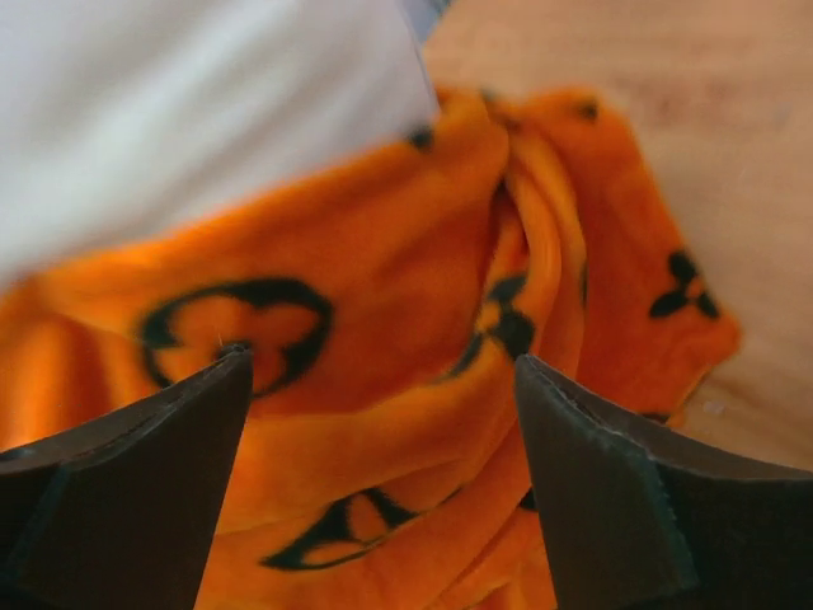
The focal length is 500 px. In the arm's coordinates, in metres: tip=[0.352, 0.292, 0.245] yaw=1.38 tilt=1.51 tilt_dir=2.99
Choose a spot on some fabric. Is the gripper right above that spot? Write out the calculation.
Fabric: pixel (388, 282)
Going straight down, the gripper lands at: (430, 396)
Offset right in the image ≈ 0.000 m
Offset up in the image ≈ 0.034 m
Image right, in the arm's axes = (cos(yaw), sin(yaw)) = (cos(1.38), sin(1.38)) = (0.190, 0.982)
Image up, in the arm's axes = (-sin(yaw), cos(yaw)) = (-0.982, 0.190)
Move = offset right * image right + offset up * image up = 0.000 * (0.190, 0.982) + 0.034 * (-0.982, 0.190) = (-0.033, 0.006) m
New position = tip + move = (0.352, 0.292) + (-0.033, 0.006) = (0.319, 0.298) m
Distance to move = sqrt((-0.033)^2 + 0.006^2) = 0.034 m
Lined up (within 0.02 m)? 0.034 >= 0.02, so no
